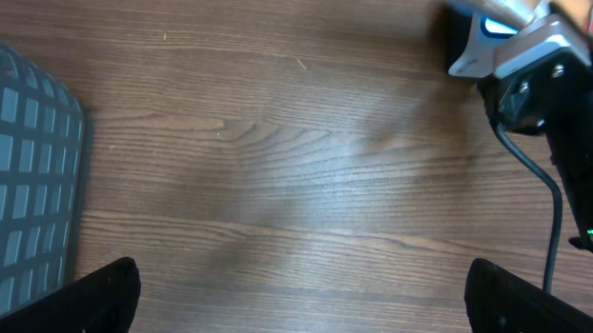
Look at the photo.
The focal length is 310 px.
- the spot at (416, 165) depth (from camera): 394 mm
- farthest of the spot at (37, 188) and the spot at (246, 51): the spot at (246, 51)
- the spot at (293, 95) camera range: 392 mm
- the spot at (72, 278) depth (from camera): 358 mm
